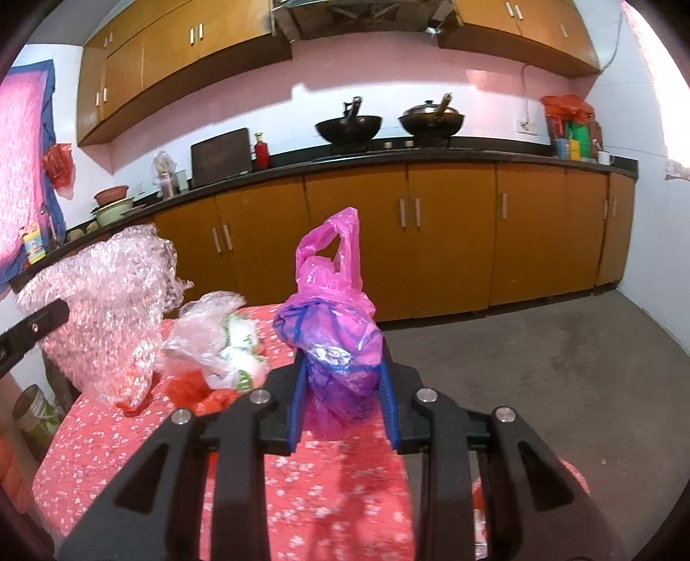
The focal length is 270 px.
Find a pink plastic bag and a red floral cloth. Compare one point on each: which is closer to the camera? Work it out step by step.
Pink plastic bag: at (327, 320), depth ≈ 11.3 cm
Red floral cloth: at (336, 499), depth ≈ 17.6 cm
Comparison: 11.3 < 17.6
Answer: pink plastic bag
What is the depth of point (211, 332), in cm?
30.0
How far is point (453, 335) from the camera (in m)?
1.094
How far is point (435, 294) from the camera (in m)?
1.106
